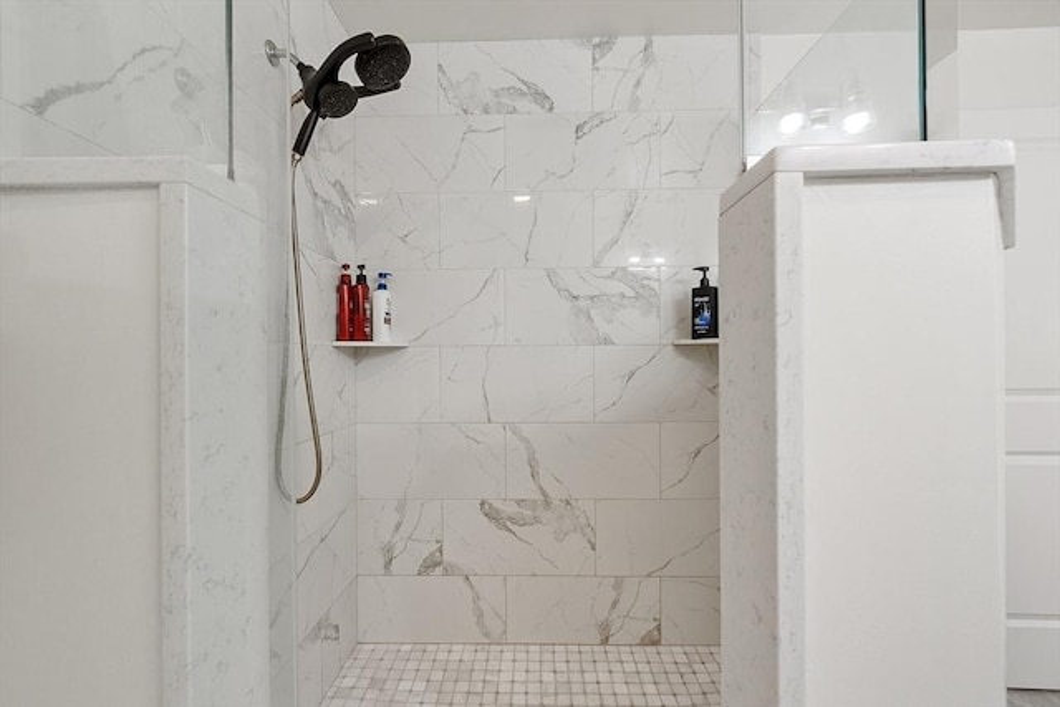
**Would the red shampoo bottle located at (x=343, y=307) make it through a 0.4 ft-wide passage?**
yes

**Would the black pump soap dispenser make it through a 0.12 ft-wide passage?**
no

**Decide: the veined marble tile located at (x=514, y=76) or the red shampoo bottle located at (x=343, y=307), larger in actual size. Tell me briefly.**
It's the veined marble tile.

